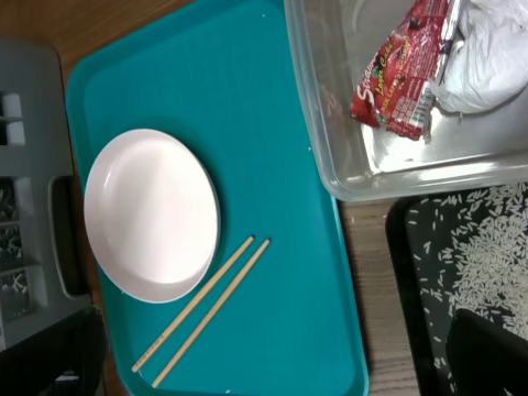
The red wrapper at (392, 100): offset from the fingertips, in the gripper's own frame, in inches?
Right: 3.5 in / up: 1.0 in / forward: 8.1 in
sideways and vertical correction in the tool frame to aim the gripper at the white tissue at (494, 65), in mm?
Right: 139 mm / up: 54 mm
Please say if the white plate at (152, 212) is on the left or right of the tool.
Left
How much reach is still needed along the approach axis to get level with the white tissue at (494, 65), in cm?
Roughly 16.9 cm
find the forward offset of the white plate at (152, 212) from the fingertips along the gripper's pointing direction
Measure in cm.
Roughly 28.7 cm
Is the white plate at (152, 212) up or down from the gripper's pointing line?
Down
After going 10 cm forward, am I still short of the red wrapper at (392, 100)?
Yes
